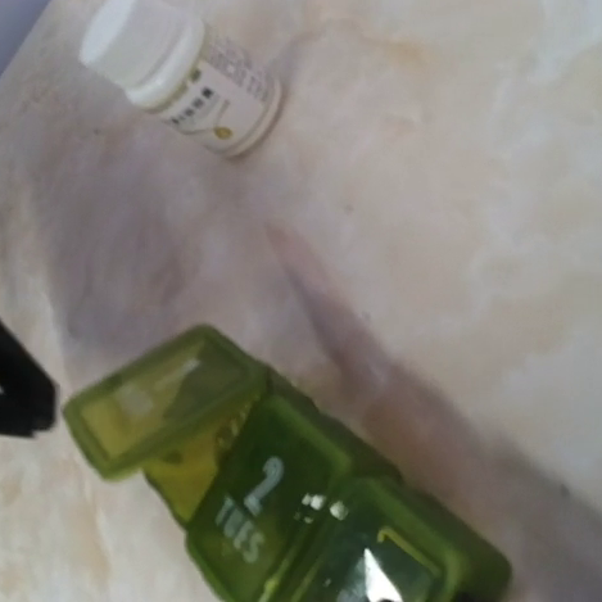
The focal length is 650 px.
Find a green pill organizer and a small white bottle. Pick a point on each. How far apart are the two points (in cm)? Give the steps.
Green pill organizer: pixel (293, 511), depth: about 11.7 cm
Small white bottle: pixel (181, 72), depth: about 18.3 cm
Difference across the image: about 10.9 cm
Depth difference = 18.3 - 11.7 = 6.6 cm
Distance = sqrt(difference across the image^2 + depth difference^2) = sqrt(10.9^2 + 6.6^2) = 12.7 cm
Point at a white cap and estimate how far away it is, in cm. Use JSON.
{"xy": [134, 34], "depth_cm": 17.3}
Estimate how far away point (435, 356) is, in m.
0.137
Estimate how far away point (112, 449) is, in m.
0.127
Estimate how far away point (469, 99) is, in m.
0.154
